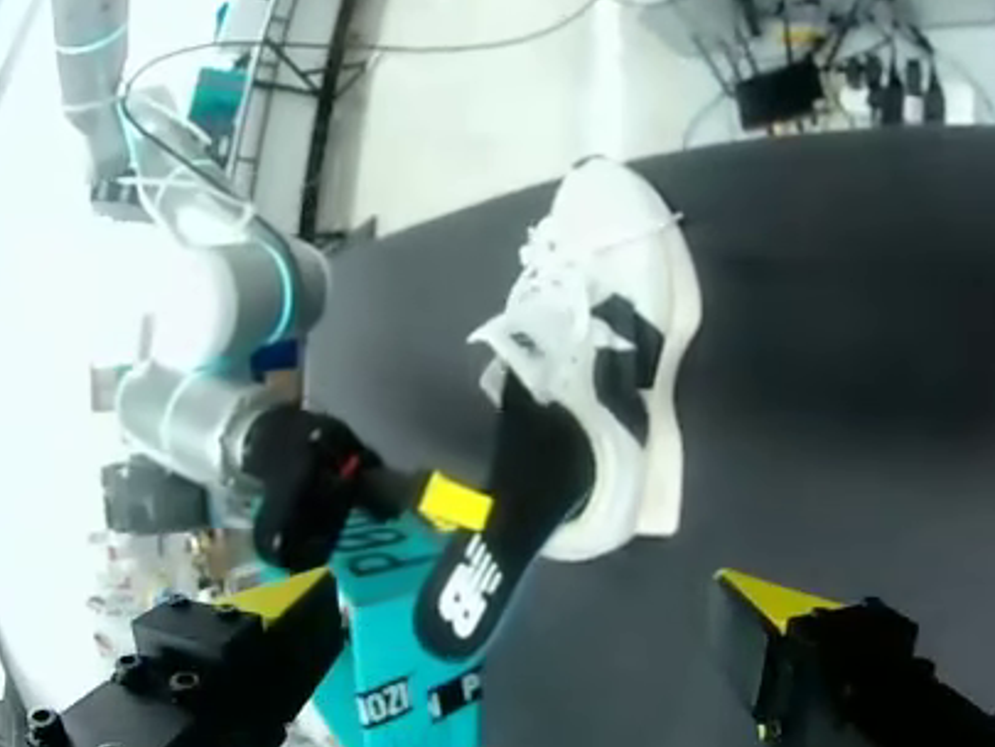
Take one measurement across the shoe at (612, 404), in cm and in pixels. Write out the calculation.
True size ≈ 24.9 cm
Endpoints: (552, 206), (651, 533)
Size in the image = √((651 - 552)² + (533 - 206)²) = 342 px
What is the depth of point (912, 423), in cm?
24.1
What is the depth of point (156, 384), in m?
0.361
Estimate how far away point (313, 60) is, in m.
2.847
